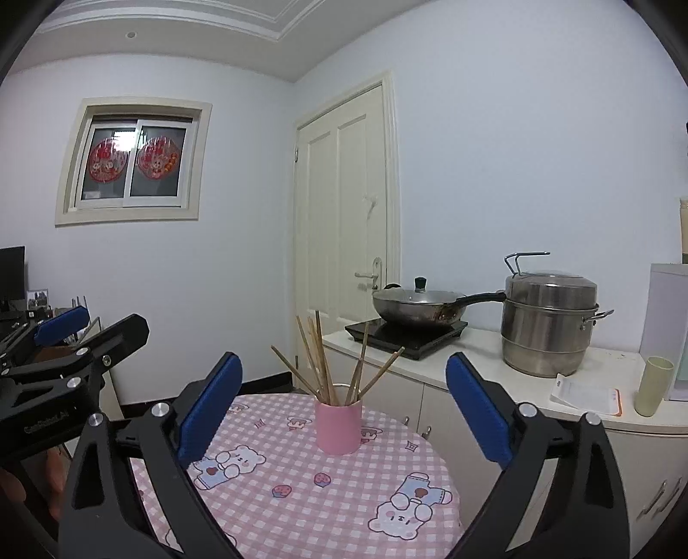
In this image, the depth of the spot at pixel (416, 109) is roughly 1.05 m.
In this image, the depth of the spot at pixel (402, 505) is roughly 0.26 m.
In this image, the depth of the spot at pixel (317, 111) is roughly 1.58 m.
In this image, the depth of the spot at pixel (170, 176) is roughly 1.41 m.
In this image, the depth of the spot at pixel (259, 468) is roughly 0.34 m.
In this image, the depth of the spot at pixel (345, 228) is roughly 1.47 m.
